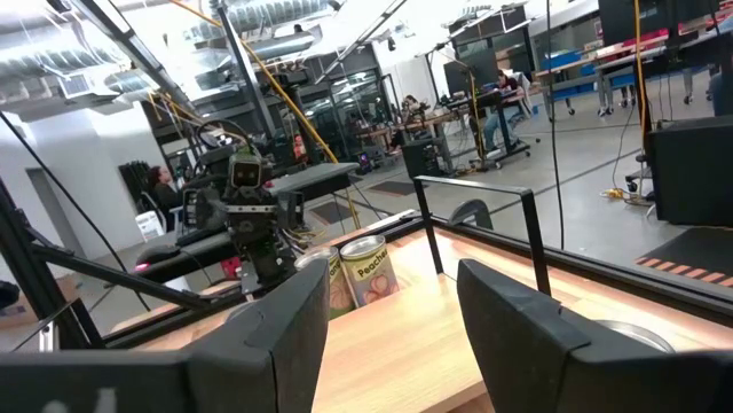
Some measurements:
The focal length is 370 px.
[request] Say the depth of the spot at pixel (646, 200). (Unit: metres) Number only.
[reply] 2.43
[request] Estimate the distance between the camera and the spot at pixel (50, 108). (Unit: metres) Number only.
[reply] 4.12
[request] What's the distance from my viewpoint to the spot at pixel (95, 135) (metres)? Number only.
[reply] 4.37
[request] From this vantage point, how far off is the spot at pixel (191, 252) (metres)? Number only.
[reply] 1.02
